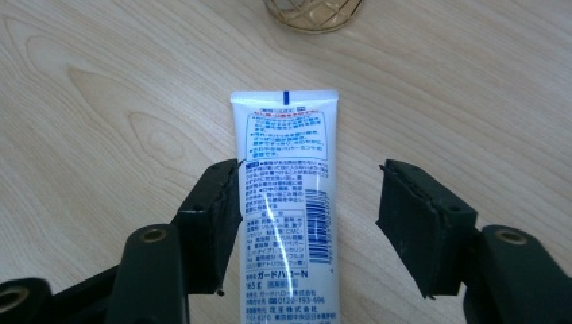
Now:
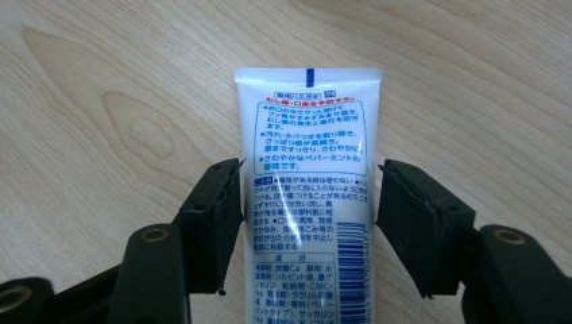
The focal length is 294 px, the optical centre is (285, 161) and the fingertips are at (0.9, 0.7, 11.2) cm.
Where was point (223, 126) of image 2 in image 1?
[221, 134]
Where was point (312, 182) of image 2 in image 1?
[287, 164]
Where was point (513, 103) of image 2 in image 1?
[436, 114]
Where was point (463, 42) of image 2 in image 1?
[397, 73]
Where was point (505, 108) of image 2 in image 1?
[430, 118]
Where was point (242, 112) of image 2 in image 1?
[236, 122]
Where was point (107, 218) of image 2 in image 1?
[128, 206]
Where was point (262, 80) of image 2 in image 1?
[251, 100]
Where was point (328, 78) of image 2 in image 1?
[299, 98]
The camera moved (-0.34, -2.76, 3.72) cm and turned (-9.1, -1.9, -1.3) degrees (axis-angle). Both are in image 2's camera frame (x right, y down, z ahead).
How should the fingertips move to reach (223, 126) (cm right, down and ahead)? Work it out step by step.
Match in image 1: (221, 134)
Lens distortion: small
With the camera's turn undone = (221, 134) rotated by (9.1, 1.9, 1.3) degrees = (231, 85)
Parallax in y = 85 - 126 = -41 px
Pixels from centre = 85 - 161 = -76 px
Depth = (focal length × move down - pixels from centre × move ahead) / parallax = (294 × (-2.76) - (-76) × 3.72) / (-41) = (-811.44 - (-282.72)) / (-41) = -528.72 / (-41) = 12.9 cm
Right of the camera = (x - centre x) × depth / focal length = (223 - 285) × 12.9 / 294 = -2.7 cm
Down from the camera = (y - centre y) × depth / focal length = (126 - 161) × 12.9 / 294 = -1.5 cm
Offset = (right, down, depth) - fingertips = (-2.7, -1.5, 12.9) - (0.9, 0.7, 11.2) = (-3.6, -2.2, 1.7) cm
Between the fingers? no
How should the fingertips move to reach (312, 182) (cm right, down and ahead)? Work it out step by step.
Match in image 1: (287, 164)
Lens distortion: small
With the camera's turn undone = (287, 164) rotated by (9.1, 1.9, 1.3) degrees = (297, 117)
Parallax in y = 117 - 182 = -65 px
Pixels from centre = 117 - 161 = -44 px
Depth = (focal length × move down - pixels from centre × move ahead) / parallax = (294 × (-2.76) - (-44) × 3.72) / (-65) = (-811.44 - (-163.68)) / (-65) = -647.76 / (-65) = 10.0 cm
Right of the camera = (x - centre x) × depth / focal length = (312 - 285) × 10.0 / 294 = 0.9 cm
Down from the camera = (y - centre y) × depth / focal length = (182 - 161) × 10.0 / 294 = 0.7 cm
Offset = (right, down, depth) - fingertips = (0.9, 0.7, 10.0) - (0.9, 0.7, 11.2) = (0.0, 0.0, -1.2) cm
Between the fingers? yes
